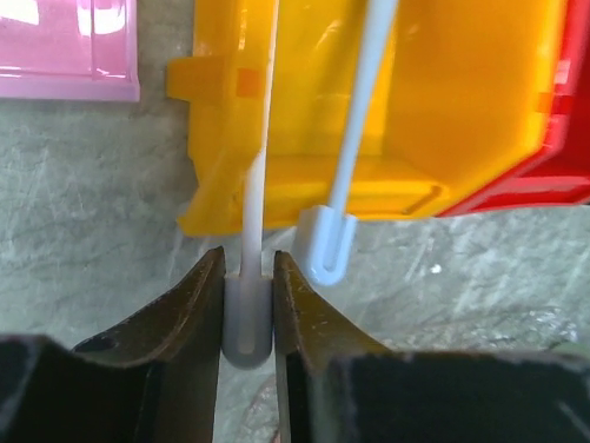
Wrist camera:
Tell me how far into the scene the yellow bin at (459, 73) sits, measured from the camera. Tell me briefly.
Answer: Somewhere near 188 mm.
Find the real distance, not the image one, between the surface at (170, 53) and the surface at (315, 14). Tell me briefly.
Answer: That's roughly 65 mm.
How far is the surface at (173, 167) from me, looking through this camera? Tell me briefly.
Answer: 188 mm from the camera.
Estimate the distance between the camera and the surface at (470, 61). Tell me briefly.
Answer: 183 mm.
Let me check the distance from the yellow bin at (459, 73) to the surface at (478, 101). Tell me briefly.
Answer: Approximately 16 mm.
Compute the norm of the vector from the surface at (324, 258) to the surface at (173, 167). Tell me briefly.
Answer: Best guess: 74 mm.
Depth to the surface at (324, 258), please. Tell me briefly.
Answer: 164 mm or so.
I'd like the distance from the camera to the surface at (478, 101). Tell me briefly.
Answer: Roughly 181 mm.
